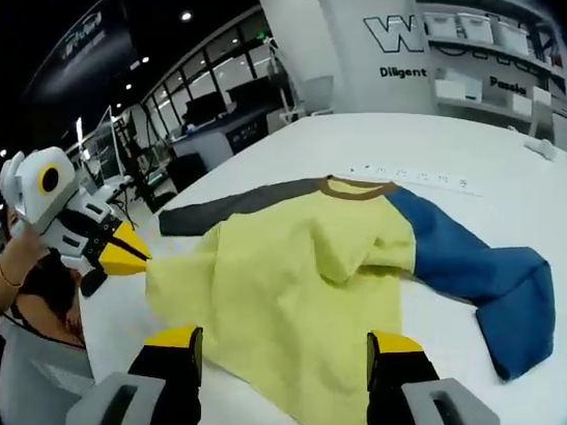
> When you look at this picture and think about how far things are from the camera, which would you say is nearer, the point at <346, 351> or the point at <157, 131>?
The point at <346, 351>.
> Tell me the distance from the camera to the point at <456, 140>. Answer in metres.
0.45m.
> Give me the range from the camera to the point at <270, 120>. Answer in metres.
2.33m.
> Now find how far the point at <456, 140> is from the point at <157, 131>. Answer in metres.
6.76m.
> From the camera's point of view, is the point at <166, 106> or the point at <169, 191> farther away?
The point at <166, 106>.
